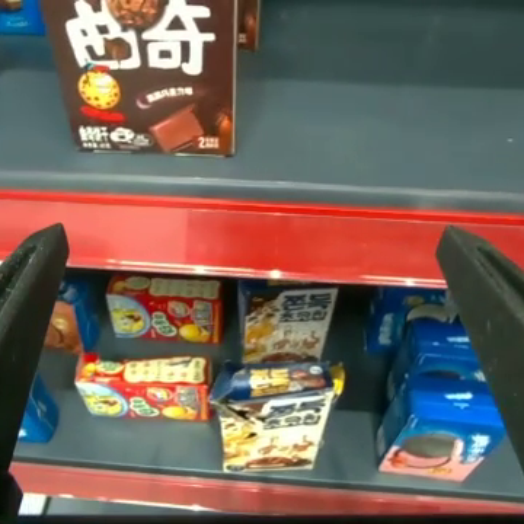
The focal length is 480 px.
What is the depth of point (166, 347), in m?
0.621
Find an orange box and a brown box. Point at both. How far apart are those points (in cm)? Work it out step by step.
Orange box: pixel (143, 387), depth ~ 50.7 cm
Brown box: pixel (146, 51), depth ~ 21.5 cm
Difference in the image plane ~ 23.2 cm
Depth difference = 50.7 - 21.5 = 29.2 cm
Distance = sqrt(difference in the image plane**2 + depth difference**2) = sqrt(23.2**2 + 29.2**2) = 37.3 cm
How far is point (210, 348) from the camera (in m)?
0.619
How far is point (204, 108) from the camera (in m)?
0.233
